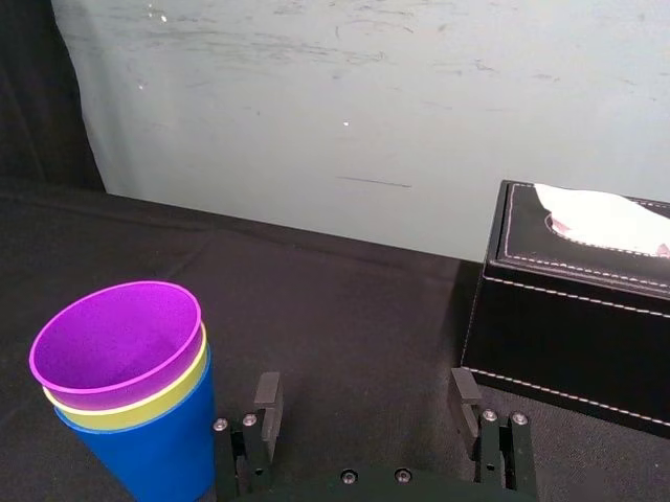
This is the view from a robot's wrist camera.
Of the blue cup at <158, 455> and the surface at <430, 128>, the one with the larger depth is the surface at <430, 128>.
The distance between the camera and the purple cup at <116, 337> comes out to 19.5 cm.
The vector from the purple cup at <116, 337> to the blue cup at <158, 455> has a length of 6.0 cm.
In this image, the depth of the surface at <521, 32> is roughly 49.7 cm.
